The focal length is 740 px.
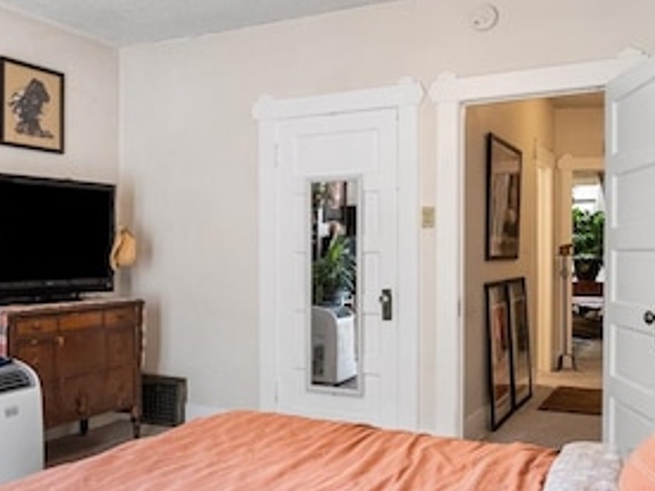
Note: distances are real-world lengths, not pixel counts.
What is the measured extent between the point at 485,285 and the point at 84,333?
102 inches

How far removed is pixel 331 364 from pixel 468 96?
1.75 m

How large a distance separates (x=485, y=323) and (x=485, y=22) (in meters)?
1.94

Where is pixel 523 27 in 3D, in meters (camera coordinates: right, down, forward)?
(1.01, -1.15, 4.00)

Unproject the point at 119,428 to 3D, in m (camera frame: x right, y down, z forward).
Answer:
(-1.38, 1.21, 4.76)

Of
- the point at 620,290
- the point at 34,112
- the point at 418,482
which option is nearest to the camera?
the point at 418,482

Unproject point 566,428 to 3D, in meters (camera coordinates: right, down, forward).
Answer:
(1.59, 1.24, 5.24)

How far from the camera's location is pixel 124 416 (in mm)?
4905

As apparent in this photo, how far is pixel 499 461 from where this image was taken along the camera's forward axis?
2092 mm

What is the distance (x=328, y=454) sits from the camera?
212cm

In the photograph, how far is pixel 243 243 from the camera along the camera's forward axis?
187 inches

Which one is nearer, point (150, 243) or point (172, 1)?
point (172, 1)

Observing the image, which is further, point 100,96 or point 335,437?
point 100,96

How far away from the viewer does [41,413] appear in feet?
11.3

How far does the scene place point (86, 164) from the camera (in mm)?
4767

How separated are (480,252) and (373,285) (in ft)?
2.97

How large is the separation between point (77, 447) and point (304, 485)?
2.93 m

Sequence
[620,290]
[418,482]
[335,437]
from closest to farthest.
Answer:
[418,482], [335,437], [620,290]

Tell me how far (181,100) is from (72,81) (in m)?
0.72

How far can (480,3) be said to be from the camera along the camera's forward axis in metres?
4.08

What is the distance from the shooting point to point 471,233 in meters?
4.62

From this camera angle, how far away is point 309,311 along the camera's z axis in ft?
15.0

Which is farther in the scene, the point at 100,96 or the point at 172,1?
the point at 100,96
